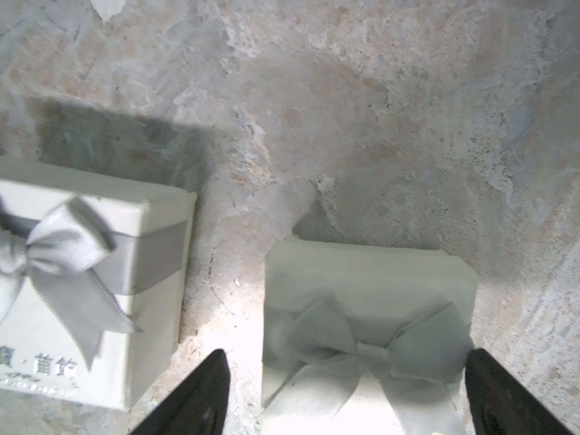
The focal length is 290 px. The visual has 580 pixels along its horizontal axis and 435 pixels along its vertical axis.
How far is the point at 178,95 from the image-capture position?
0.449 ft

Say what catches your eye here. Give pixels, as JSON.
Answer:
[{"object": "lift-off lid box", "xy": [369, 277]}]

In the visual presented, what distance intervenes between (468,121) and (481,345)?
0.10m

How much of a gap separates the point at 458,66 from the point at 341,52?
0.172 ft

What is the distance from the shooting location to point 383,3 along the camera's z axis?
11.6 centimetres

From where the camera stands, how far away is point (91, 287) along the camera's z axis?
112mm

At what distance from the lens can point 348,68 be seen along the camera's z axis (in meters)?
0.12

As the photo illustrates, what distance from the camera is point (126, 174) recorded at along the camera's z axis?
146mm

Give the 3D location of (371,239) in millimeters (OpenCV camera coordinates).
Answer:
(39, 10, 133)

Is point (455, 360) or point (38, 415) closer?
point (455, 360)

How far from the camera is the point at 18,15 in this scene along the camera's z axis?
5.61 inches

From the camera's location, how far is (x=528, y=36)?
10.8 cm

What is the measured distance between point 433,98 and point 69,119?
16.2 cm

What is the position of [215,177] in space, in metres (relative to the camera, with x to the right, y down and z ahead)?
(-0.032, -0.018, 0.140)

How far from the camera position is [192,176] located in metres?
0.14

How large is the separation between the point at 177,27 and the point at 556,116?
17.3 cm

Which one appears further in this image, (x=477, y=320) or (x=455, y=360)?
(x=477, y=320)

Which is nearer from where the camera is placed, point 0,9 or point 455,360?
point 455,360
